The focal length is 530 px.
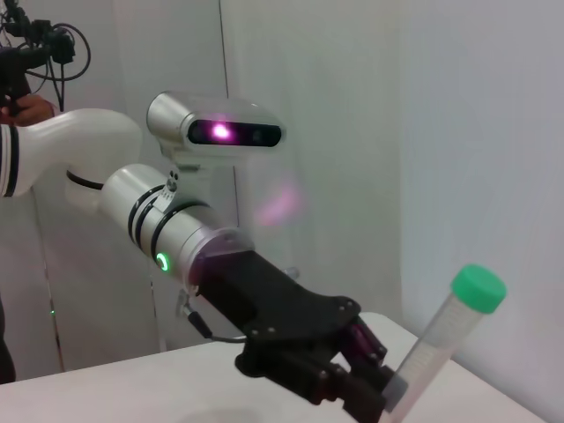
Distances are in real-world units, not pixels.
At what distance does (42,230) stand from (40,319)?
30.2 centimetres

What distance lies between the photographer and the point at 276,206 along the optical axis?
4.966ft

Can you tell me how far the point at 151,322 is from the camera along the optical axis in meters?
1.918

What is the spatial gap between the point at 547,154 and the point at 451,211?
190 mm

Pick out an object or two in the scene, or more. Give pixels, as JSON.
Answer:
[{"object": "test tube", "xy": [441, 343]}]

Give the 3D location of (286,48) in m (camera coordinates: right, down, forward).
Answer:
(-0.003, -0.398, 1.298)

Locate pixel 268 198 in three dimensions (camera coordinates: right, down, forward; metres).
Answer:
(-0.058, -0.043, 1.567)

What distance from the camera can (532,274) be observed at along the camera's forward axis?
0.636m

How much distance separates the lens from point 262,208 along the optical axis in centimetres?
163.3

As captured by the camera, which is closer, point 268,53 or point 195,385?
point 195,385

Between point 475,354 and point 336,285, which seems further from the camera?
point 336,285

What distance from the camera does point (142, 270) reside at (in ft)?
6.127

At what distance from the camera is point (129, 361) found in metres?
0.795

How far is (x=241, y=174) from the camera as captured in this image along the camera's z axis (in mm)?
1787

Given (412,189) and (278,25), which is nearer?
(412,189)

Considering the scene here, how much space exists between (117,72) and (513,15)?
1.372 metres

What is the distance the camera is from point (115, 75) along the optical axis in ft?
5.603

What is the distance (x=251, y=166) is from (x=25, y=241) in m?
0.761
